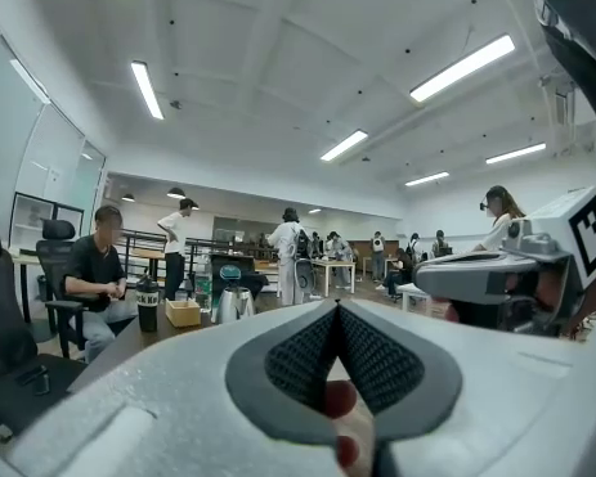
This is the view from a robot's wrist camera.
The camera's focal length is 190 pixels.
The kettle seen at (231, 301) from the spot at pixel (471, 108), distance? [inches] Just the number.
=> 162.2
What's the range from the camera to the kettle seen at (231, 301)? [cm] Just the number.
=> 70.9
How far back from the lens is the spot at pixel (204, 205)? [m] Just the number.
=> 6.385
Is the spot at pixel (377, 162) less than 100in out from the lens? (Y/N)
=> N
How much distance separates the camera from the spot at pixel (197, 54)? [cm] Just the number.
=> 211.7
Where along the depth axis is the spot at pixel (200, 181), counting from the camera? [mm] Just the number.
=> 3918
